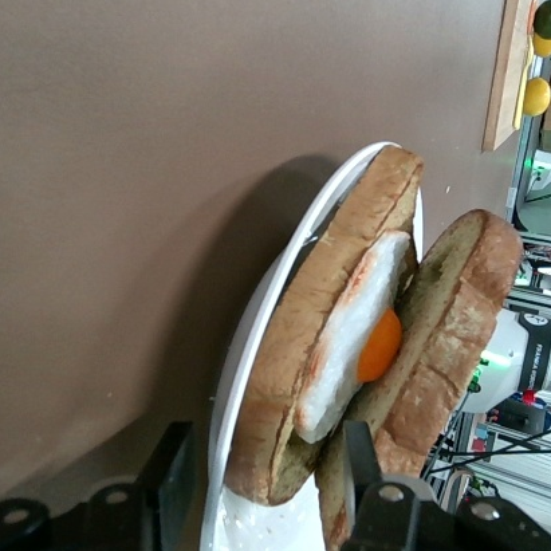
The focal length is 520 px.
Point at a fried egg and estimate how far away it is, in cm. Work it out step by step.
Location: (358, 341)
Endpoints: (311, 442), (409, 236)
Apparent span = sqrt((409 - 311)**2 + (442 - 236)**2) = 228 px
Real span ~ 9.1 cm
Distance from the camera = focal length * real span / apparent span = 520 * 9.1 / 228 = 20.8 cm
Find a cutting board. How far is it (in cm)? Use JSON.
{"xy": [514, 39], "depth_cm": 73.4}
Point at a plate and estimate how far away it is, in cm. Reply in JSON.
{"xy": [246, 535], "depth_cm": 20.2}
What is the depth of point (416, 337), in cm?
19.7
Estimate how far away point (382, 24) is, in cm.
27.9
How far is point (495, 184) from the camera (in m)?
1.03
